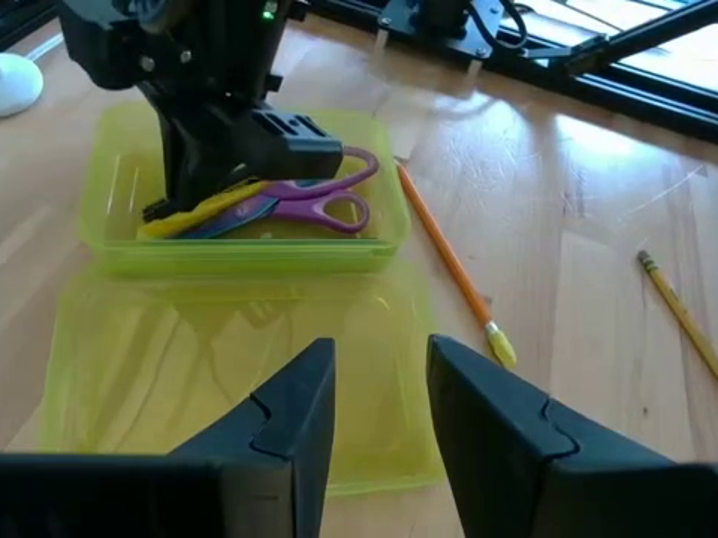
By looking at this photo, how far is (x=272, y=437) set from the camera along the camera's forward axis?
62 millimetres

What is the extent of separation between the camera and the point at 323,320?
1.070 feet

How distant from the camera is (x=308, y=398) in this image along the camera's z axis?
7.4 centimetres

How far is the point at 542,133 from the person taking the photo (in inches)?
19.90

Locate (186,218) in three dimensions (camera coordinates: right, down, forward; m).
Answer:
(-0.118, -0.034, 0.323)

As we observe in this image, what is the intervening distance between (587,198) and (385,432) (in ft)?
0.992

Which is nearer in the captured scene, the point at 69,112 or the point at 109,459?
the point at 109,459

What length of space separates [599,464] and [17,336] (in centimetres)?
32.1

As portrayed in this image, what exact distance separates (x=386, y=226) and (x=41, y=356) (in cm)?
24.9

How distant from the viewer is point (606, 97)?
550mm

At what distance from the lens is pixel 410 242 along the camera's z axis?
0.384 meters

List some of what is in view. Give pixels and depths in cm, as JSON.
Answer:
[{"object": "yellow pencil", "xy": [195, 214], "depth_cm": 32.5}, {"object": "purple-and-blue scissors", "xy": [298, 208], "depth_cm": 35.9}]

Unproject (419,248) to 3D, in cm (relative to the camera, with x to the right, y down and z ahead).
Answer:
(4.6, -1.6, 38.1)

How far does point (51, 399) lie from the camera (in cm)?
25.9

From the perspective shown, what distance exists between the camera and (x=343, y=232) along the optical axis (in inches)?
14.35

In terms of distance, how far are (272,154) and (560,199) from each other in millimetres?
308

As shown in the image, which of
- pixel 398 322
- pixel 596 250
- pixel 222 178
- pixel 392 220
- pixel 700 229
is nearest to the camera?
pixel 222 178
